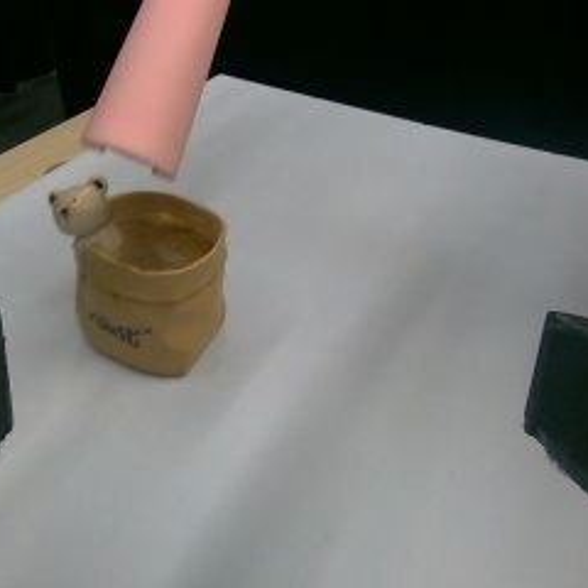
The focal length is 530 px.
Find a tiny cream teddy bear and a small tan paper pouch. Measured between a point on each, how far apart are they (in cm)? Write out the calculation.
Tiny cream teddy bear: at (82, 209), depth ≈ 24.9 cm
Small tan paper pouch: at (150, 287), depth ≈ 25.3 cm
Offset in the image plane ≈ 4.9 cm
Depth offset = 25.3 - 24.9 = 0.4 cm
Straight-line distance = √(offset in the image plane² + depth offset²) = √(4.9² + 0.4²) = 4.9 cm
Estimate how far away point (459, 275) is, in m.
0.375
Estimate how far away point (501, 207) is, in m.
0.439
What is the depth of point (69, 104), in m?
1.646
